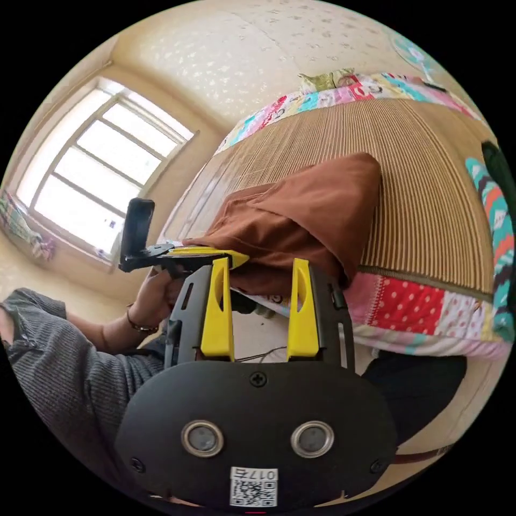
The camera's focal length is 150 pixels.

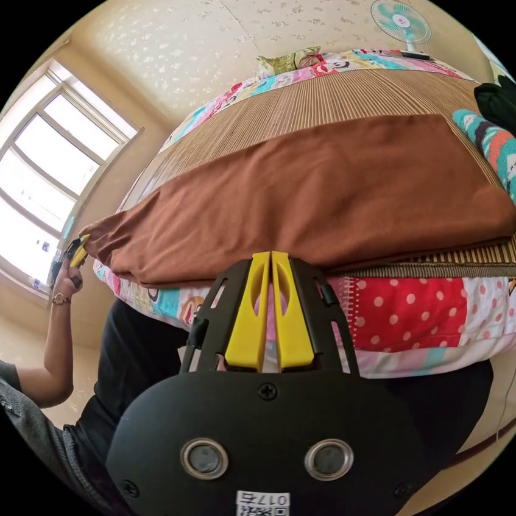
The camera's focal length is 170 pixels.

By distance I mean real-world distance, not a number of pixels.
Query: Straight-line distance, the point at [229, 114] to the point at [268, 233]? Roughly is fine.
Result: 0.7 meters
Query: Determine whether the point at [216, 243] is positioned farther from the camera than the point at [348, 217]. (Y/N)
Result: Y
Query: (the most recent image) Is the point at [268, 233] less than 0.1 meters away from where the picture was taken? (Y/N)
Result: N
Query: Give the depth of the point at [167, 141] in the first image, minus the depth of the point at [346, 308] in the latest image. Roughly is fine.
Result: 1.2 meters
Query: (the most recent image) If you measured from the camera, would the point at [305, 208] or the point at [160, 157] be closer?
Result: the point at [305, 208]
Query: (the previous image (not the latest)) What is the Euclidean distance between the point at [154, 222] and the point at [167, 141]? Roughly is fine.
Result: 1.1 meters
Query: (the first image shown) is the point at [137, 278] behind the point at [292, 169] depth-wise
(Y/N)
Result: Y
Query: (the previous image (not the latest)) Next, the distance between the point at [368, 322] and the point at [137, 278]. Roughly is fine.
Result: 1.9 meters
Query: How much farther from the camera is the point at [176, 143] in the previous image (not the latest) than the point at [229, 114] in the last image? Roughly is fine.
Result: 0.8 meters
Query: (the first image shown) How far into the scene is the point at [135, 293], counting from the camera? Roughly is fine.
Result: 1.4 meters
